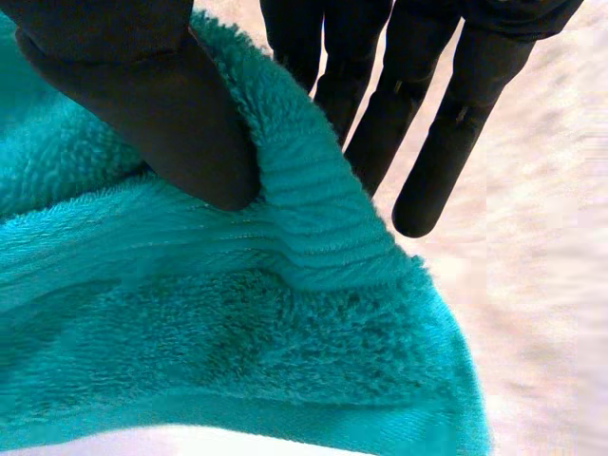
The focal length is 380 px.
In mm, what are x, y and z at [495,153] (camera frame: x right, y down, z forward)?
(270, -99, 515)

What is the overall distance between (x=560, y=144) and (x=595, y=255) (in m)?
0.145

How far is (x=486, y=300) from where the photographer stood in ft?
1.703

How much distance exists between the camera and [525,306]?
495 millimetres

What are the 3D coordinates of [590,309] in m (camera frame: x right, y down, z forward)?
(0.360, 0.105, 0.460)

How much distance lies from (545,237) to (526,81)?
209 millimetres

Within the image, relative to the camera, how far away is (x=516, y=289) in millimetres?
501

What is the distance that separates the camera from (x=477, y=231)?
0.526 metres

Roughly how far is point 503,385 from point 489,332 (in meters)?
0.073

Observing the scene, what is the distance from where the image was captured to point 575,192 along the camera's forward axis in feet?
1.537

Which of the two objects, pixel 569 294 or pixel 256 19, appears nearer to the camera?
pixel 569 294

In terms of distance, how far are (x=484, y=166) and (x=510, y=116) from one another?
0.074 m

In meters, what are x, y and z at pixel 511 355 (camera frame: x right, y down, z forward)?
(0.286, 0.177, 0.503)

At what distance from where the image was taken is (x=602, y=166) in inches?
17.91

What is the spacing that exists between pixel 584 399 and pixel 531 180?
0.282 metres

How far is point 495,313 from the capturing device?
51.3 cm

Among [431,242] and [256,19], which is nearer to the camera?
[431,242]

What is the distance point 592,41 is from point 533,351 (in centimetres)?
40.0

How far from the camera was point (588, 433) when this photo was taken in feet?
1.512

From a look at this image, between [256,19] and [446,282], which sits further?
[256,19]

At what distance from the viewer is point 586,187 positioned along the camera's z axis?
1.519 feet
